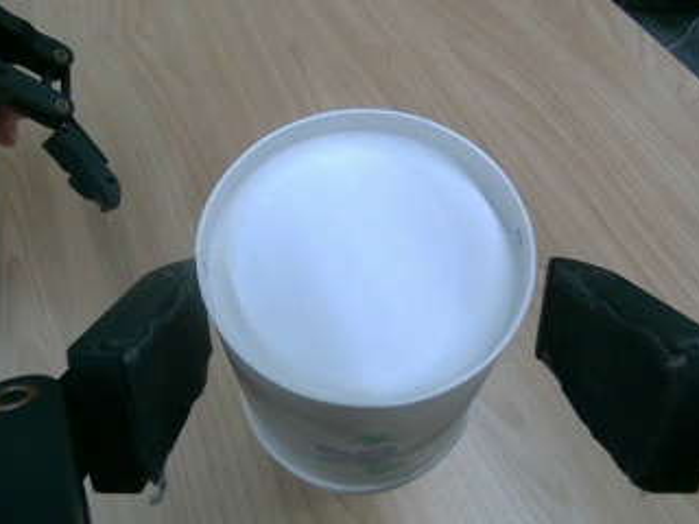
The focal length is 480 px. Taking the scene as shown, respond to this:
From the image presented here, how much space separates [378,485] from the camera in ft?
0.428

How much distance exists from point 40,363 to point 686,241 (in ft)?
1.233

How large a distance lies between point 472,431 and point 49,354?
9.03 inches

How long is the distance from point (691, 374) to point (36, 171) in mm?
361

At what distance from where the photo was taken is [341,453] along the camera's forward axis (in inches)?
4.08

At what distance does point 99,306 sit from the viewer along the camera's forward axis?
10.52 inches

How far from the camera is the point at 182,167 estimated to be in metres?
0.310

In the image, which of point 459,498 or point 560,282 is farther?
point 459,498

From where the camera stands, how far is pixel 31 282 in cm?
27.4

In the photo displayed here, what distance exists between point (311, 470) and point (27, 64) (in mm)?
205

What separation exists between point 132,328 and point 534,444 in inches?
8.74

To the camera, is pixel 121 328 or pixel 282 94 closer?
pixel 121 328

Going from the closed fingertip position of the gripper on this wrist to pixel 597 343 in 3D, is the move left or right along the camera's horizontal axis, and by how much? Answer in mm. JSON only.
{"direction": "right", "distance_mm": 36}

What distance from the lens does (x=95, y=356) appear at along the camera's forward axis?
6.3 centimetres

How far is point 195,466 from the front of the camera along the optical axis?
0.231m

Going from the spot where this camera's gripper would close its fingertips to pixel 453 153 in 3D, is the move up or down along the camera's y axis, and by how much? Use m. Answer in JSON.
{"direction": "up", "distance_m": 0.029}

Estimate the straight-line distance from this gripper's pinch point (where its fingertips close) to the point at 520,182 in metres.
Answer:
0.224

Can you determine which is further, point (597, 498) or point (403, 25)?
point (403, 25)

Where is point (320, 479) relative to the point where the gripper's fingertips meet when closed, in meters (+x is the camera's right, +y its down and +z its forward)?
(-0.014, 0.053, 0.017)

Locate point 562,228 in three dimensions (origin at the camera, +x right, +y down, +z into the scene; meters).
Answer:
(0.128, -0.020, 0.289)

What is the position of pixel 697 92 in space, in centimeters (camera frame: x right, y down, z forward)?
(24.3, -11.8, 33.6)

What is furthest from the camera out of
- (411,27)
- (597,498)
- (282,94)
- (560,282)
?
(411,27)

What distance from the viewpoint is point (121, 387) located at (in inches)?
2.52

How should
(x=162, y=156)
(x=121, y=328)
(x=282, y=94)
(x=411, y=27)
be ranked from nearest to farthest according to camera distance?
(x=121, y=328), (x=162, y=156), (x=282, y=94), (x=411, y=27)

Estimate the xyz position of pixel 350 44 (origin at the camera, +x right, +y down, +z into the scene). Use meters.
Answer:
(0.001, -0.165, 0.359)

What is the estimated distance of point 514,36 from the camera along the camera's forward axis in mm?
363

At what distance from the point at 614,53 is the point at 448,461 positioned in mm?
316
